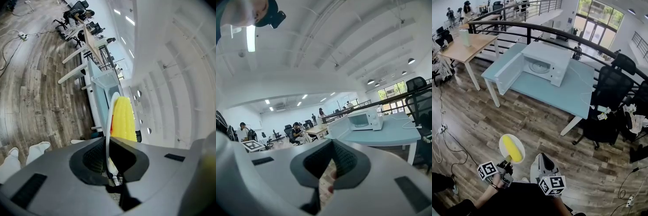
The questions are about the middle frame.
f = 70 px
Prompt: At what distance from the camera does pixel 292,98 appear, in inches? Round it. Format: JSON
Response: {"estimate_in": 212}

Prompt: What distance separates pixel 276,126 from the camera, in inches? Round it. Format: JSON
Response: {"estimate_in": 202}

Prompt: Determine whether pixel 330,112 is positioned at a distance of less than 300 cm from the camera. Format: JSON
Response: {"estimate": false}

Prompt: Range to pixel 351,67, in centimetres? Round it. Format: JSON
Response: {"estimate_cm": 412}

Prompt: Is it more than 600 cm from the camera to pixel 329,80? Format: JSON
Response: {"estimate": false}

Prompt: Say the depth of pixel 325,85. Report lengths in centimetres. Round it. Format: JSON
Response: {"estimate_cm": 341}

